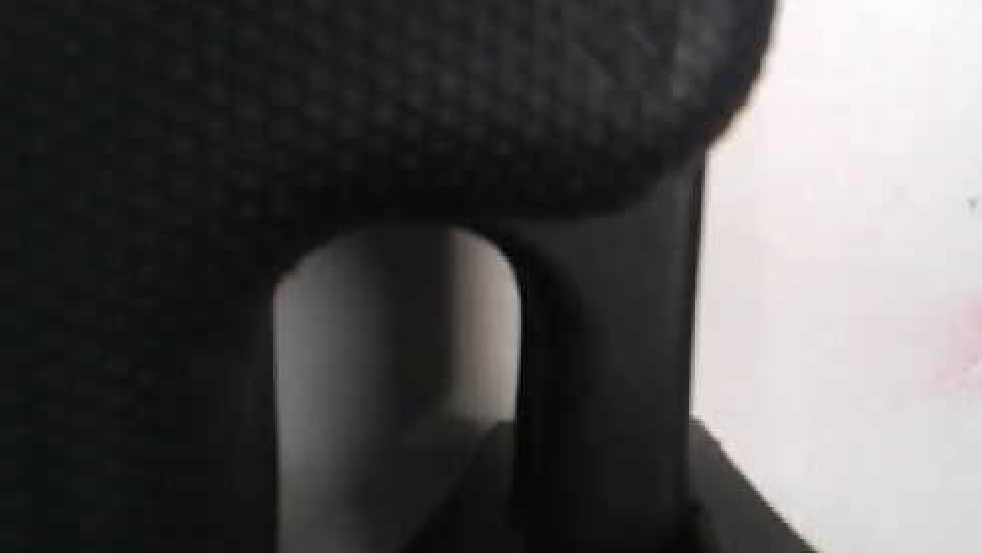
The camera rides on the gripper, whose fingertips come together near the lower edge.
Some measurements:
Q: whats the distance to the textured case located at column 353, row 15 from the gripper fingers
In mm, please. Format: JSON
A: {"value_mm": 77}
